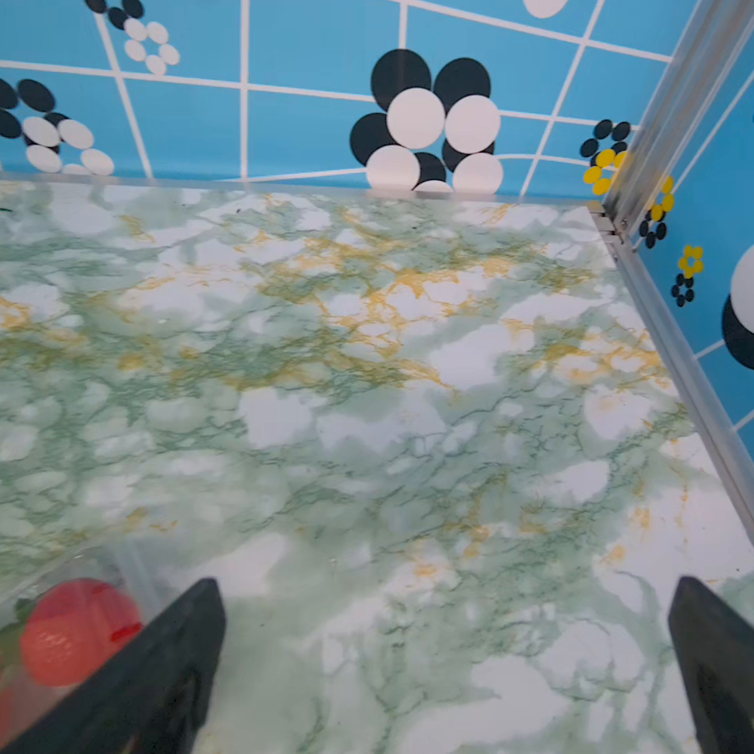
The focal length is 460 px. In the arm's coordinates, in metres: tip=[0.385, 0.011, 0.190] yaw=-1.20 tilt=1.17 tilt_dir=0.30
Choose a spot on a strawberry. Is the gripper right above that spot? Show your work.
Strawberry: pixel (82, 623)
Spot straight below the gripper: (372, 693)
Offset right in the picture: about -0.126 m
Offset up in the picture: about 0.017 m
Picture right, in the arm's axes = (cos(yaw), sin(yaw)) = (cos(-1.20), sin(-1.20)) = (0.362, -0.932)
Picture up, in the arm's axes = (-sin(yaw), cos(yaw)) = (0.932, 0.362)
Move = offset right * picture right + offset up * picture up = -0.126 * (0.362, -0.932) + 0.017 * (0.932, 0.362) = (-0.030, 0.124) m
New position = tip + move = (0.385, 0.011) + (-0.030, 0.124) = (0.355, 0.135) m
Distance to move = sqrt((-0.030)^2 + 0.124^2) = 0.128 m
Lined up (within 0.02 m)? 0.128 >= 0.02, so no
